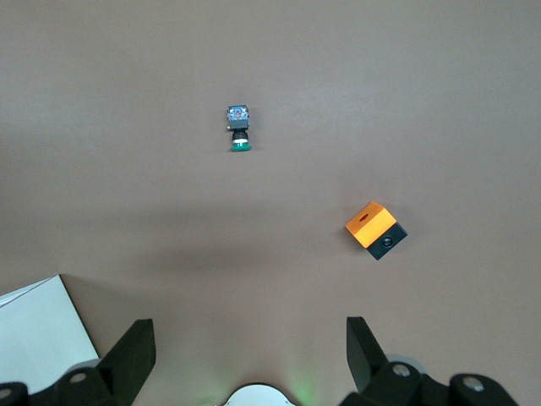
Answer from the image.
Prompt: In this picture, how far from the camera is the surface at [36, 205]?
Response: Roughly 643 millimetres

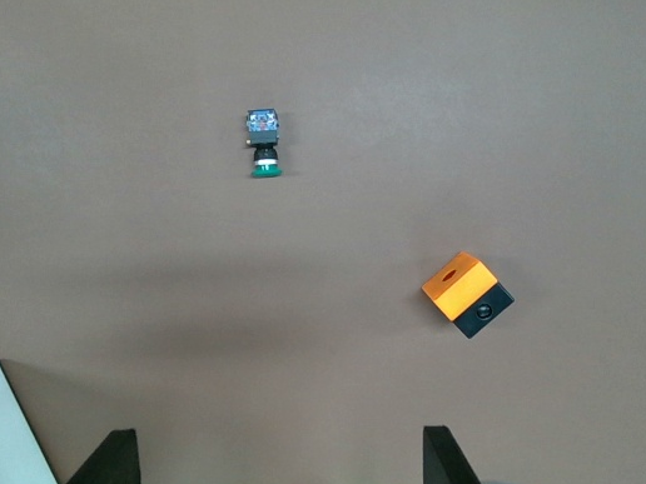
Prompt: In this picture, how far from the camera is the surface at [563, 300]?
Response: Roughly 642 millimetres

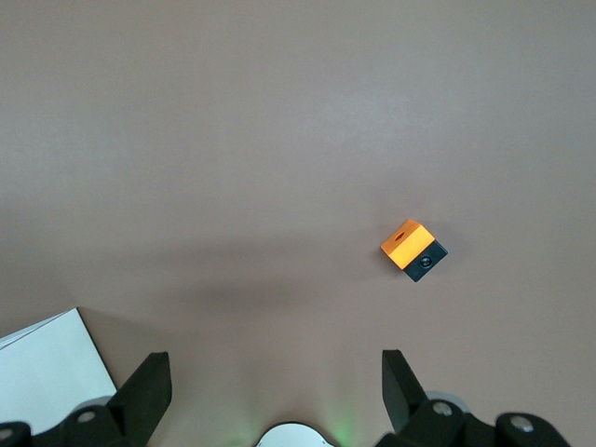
Prompt: In this picture, how far from the camera is the surface at [420, 202]?
Response: Roughly 632 millimetres

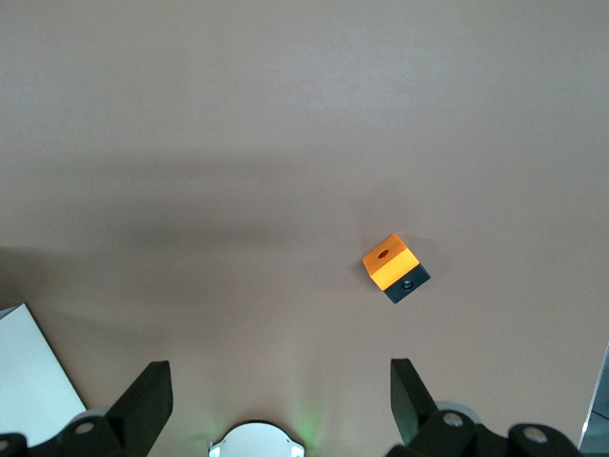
Prompt: In this picture, how far from the camera is the surface at [523, 125]?
Response: Roughly 579 millimetres

